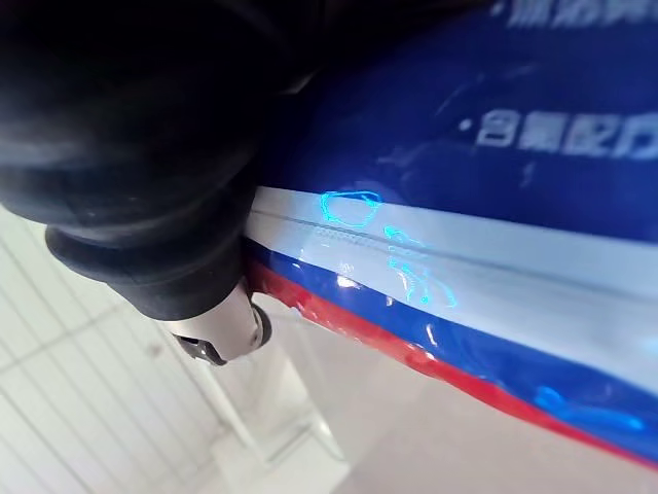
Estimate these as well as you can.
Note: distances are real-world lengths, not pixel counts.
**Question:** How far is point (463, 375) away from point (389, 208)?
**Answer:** 3.8 cm

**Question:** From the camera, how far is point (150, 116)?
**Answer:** 5.1 cm

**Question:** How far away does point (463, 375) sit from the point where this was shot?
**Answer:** 6.4 cm

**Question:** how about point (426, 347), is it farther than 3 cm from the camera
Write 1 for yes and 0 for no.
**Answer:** 1

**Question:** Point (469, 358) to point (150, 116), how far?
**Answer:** 7.2 cm

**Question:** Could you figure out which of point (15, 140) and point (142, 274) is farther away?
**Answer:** Point (142, 274)

